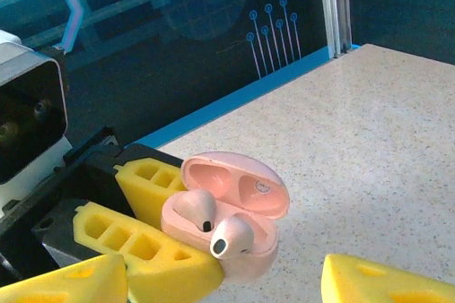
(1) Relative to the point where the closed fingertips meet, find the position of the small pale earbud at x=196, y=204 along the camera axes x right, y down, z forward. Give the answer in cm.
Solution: (-1.0, -1.0, 4.2)
